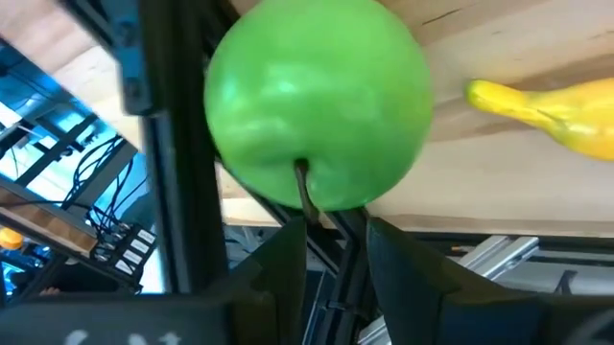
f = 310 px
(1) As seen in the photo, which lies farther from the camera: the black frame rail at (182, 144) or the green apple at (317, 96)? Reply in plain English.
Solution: The black frame rail is deeper.
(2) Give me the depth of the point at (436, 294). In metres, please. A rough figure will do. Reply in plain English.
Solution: 0.06 m.
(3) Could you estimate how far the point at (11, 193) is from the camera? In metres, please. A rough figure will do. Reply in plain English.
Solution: Its depth is about 0.85 m.
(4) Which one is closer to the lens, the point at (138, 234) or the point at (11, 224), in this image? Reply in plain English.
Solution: Closer: the point at (11, 224)
